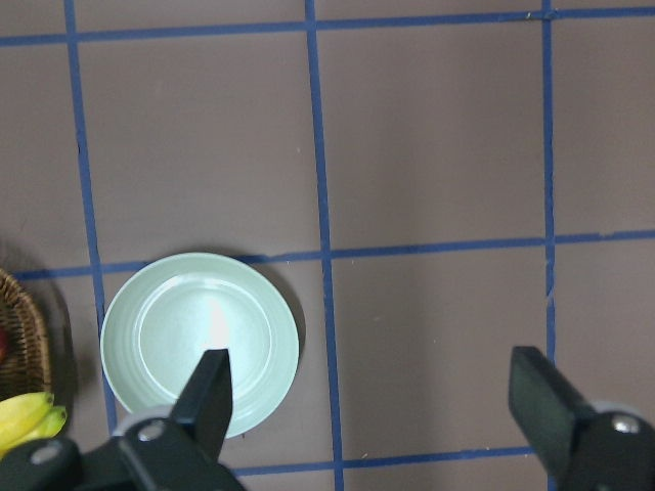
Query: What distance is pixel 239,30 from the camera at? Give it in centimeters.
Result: 47.5 centimeters
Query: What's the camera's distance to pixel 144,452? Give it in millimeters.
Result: 93 millimeters
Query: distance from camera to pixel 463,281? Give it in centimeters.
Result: 50.8 centimeters
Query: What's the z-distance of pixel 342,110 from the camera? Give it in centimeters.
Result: 48.6 centimeters
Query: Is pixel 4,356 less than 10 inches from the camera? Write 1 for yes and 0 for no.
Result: 0
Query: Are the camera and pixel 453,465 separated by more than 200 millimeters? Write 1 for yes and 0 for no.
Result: 1
